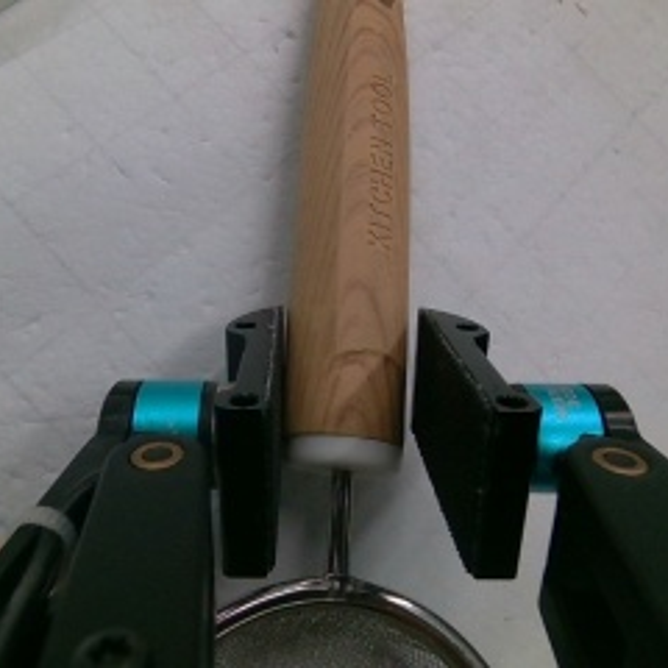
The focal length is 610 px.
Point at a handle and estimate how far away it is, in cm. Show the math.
Position in the image: (346, 313)
Edges: (298, 232), (407, 236)
Size in the image = √((407 − 298)² + (236 − 232)²) = 109 px
Actual size ≈ 1.7 cm
Distance = focal length × actual size / size in the image = 610 × 1.7 / 109 = 9.5 cm
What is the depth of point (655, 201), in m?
0.154
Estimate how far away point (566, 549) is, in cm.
6.6
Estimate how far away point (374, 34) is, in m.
0.106
